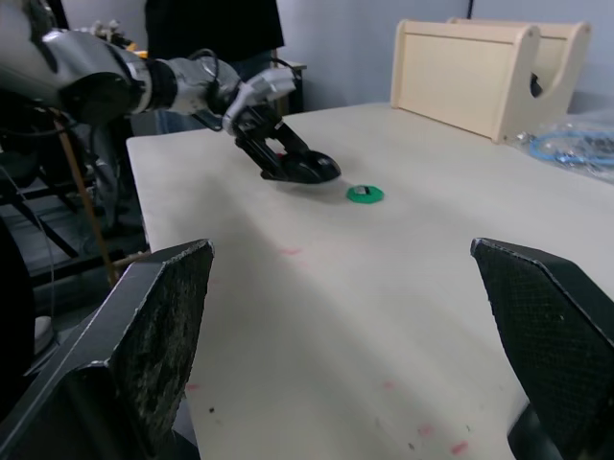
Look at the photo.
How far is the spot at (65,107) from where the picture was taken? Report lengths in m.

0.347

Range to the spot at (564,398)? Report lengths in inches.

2.7

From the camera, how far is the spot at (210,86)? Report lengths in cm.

48.0

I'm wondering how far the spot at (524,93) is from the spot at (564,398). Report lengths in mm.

683

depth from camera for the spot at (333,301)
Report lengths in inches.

12.5

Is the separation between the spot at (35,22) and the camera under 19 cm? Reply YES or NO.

NO

